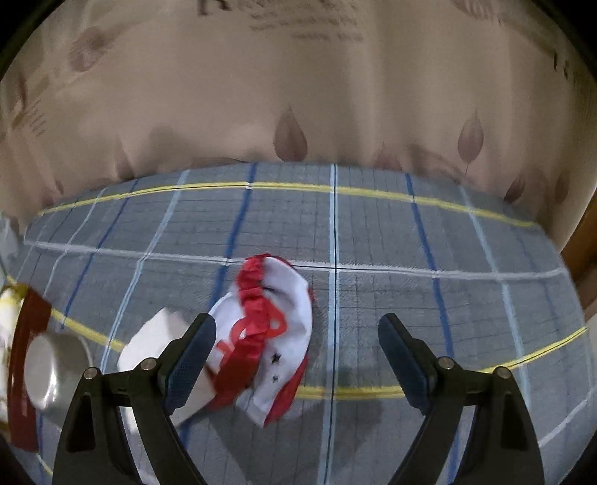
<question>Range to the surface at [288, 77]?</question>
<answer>It's 20.4 cm away.</answer>
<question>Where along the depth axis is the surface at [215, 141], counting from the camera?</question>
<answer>The depth is 27.3 cm.</answer>
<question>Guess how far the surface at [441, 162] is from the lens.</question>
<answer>Its depth is about 27.4 cm.</answer>
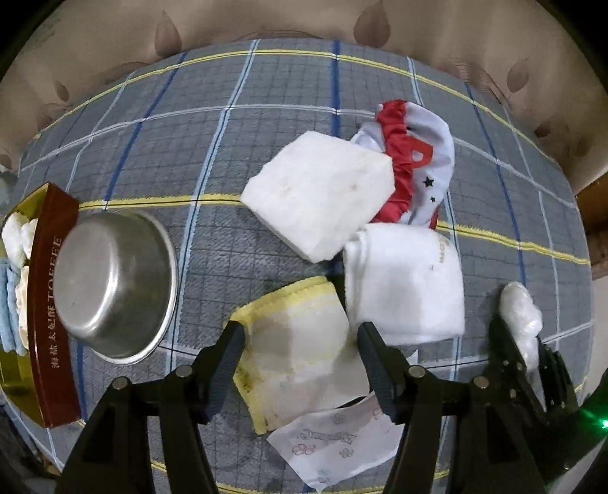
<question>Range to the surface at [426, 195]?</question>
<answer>It's 13.7 cm away.</answer>
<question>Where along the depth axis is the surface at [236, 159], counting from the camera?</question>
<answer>The depth is 16.6 cm.</answer>
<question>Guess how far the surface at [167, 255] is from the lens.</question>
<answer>Its depth is about 14.5 cm.</answer>
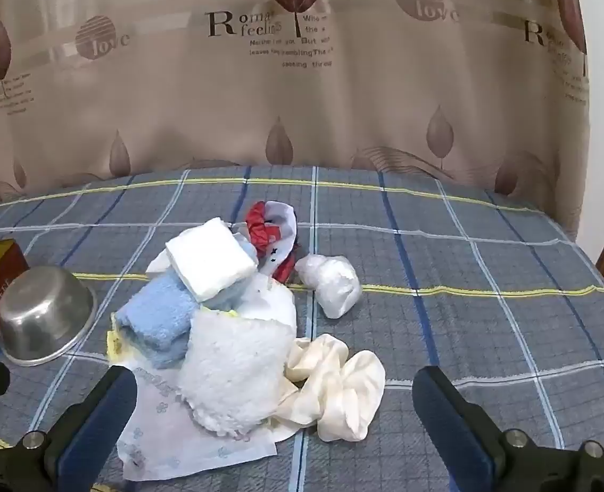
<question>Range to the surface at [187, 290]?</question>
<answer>It's 21.6 cm away.</answer>
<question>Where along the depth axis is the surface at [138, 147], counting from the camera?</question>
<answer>The depth is 48.6 cm.</answer>
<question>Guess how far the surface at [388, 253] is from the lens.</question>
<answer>Its depth is about 35.5 cm.</answer>
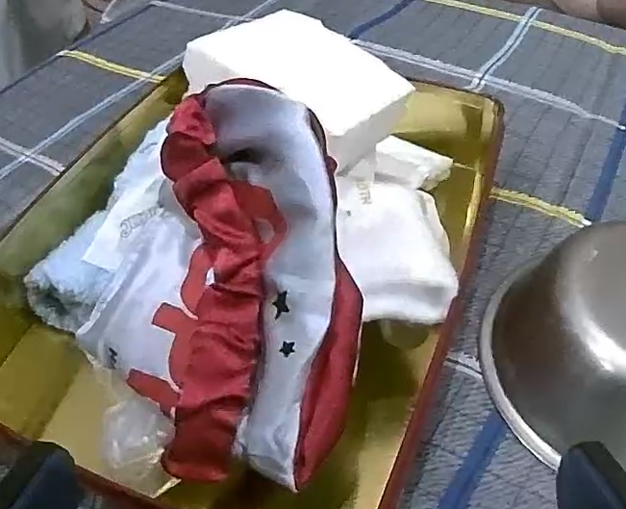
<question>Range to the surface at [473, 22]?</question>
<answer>It's 44.1 cm away.</answer>
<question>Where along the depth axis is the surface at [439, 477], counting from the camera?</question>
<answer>The depth is 19.2 cm.</answer>
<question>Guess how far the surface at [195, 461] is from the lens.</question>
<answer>Its depth is about 15.5 cm.</answer>
